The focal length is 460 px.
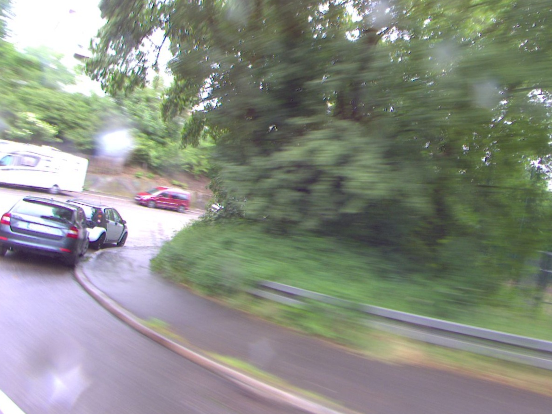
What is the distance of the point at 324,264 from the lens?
8.47 meters

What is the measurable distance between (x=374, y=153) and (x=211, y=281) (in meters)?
3.79

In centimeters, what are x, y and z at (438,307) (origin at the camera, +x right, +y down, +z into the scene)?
(269, 161, 730)

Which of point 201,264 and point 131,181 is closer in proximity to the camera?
point 201,264

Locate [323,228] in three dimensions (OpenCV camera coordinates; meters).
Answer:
(1.03, 0.45, 9.77)

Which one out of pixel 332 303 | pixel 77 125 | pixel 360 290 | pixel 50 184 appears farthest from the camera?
pixel 77 125

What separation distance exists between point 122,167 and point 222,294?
123ft

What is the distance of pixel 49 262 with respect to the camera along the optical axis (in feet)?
38.4

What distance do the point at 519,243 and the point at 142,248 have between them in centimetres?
1474

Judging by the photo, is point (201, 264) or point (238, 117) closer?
point (201, 264)

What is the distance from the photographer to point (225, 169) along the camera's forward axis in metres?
9.61

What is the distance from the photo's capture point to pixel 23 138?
3649 cm

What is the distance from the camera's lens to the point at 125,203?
39366 millimetres

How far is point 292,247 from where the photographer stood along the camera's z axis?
9.15m

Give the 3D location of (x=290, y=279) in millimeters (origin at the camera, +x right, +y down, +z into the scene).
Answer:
(252, 1167, 7646)

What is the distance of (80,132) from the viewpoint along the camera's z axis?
133 ft

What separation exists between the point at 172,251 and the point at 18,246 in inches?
126

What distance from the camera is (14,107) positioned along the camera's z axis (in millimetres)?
37856

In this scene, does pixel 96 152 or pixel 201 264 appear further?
pixel 96 152

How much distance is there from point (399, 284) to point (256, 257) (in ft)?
8.80

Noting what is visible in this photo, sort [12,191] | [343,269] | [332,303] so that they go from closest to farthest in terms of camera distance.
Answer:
[332,303]
[343,269]
[12,191]

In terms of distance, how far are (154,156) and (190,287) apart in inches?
1480

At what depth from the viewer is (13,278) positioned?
887 cm
